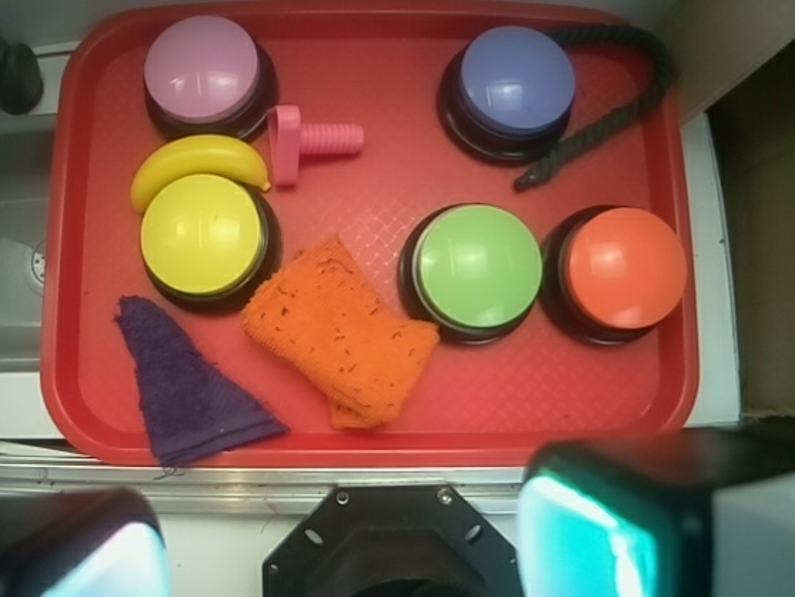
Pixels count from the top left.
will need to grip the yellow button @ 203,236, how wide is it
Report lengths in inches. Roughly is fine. 3in
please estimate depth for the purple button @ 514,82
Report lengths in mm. 279mm
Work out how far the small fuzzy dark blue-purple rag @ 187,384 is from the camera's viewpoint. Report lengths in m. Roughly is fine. 0.28m
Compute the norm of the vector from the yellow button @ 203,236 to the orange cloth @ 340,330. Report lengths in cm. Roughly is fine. 9cm
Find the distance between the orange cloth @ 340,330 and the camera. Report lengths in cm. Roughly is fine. 26cm
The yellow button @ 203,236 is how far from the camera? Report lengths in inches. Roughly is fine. 10in
